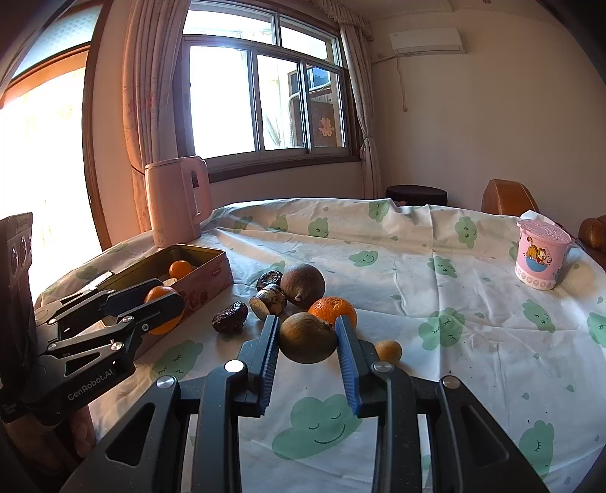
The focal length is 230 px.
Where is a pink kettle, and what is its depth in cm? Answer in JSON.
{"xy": [180, 201], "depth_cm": 49.0}
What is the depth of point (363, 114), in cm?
193.8
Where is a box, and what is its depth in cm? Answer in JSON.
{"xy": [209, 278], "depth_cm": 28.5}
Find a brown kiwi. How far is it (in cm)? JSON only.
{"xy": [308, 339], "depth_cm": 10.1}
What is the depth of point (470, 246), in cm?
32.8
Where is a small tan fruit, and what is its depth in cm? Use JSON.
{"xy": [388, 350], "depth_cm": 16.5}
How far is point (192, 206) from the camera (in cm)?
52.4
